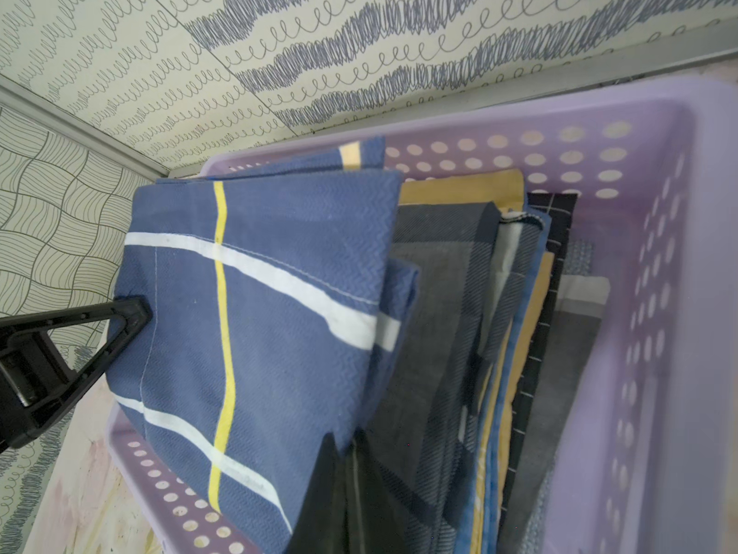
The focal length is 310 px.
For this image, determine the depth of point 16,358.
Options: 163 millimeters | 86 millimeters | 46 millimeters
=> 163 millimeters
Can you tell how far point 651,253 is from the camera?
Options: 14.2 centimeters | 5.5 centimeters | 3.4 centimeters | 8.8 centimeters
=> 14.2 centimeters
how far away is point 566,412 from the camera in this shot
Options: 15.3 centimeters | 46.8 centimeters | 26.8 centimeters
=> 15.3 centimeters
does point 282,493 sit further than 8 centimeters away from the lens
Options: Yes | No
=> Yes
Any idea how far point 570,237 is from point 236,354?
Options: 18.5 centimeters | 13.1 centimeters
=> 18.5 centimeters
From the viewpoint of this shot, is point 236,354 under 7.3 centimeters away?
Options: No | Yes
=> No
